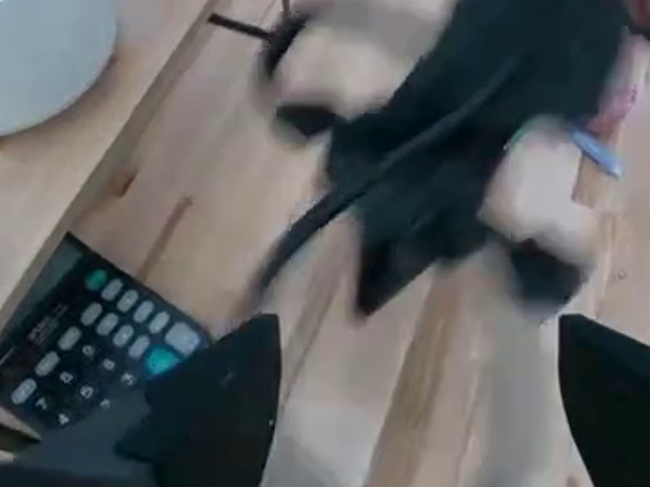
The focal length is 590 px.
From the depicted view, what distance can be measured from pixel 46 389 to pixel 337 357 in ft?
0.672

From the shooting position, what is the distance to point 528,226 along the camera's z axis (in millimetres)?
497

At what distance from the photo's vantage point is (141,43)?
368mm

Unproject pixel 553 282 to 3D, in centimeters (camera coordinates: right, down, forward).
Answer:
(11.1, 1.9, 28.0)

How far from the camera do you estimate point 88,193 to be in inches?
13.06

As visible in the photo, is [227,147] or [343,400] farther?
[227,147]

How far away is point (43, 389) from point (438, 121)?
1.090 feet

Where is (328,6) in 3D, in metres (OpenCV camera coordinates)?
(0.005, -0.244, 0.611)

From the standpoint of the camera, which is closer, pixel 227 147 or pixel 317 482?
pixel 317 482

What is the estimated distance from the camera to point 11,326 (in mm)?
443

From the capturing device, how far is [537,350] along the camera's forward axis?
44.7 cm

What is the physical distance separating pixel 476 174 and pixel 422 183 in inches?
1.02

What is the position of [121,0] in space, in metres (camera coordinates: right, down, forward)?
(-0.128, -0.153, 0.382)

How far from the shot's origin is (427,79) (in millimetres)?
272

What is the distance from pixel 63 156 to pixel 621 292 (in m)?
0.420

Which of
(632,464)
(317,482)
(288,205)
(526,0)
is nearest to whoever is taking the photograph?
(632,464)

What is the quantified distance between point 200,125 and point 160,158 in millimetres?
48

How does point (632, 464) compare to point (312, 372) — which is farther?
point (312, 372)

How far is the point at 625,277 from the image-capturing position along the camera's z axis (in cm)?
47.7

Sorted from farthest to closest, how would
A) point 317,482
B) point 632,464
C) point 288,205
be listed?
1. point 288,205
2. point 317,482
3. point 632,464

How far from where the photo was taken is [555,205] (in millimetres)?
507

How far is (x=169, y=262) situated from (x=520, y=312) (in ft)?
0.924

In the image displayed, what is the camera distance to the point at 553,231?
0.495 meters
